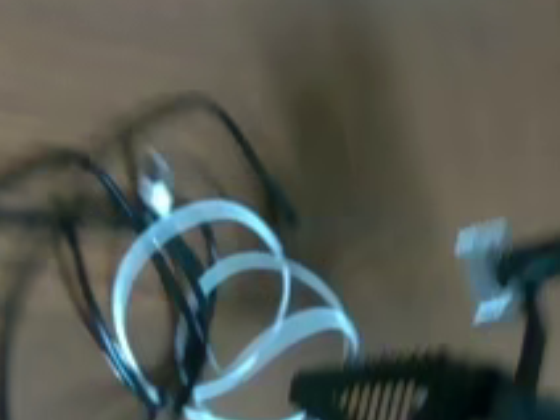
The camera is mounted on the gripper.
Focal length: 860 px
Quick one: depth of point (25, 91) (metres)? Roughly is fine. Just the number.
0.36
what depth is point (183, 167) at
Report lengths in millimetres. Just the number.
444
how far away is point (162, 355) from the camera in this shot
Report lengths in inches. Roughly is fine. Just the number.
17
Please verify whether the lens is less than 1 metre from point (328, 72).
yes
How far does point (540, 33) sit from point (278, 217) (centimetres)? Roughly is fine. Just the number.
45
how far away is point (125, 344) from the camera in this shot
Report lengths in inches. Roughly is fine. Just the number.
16
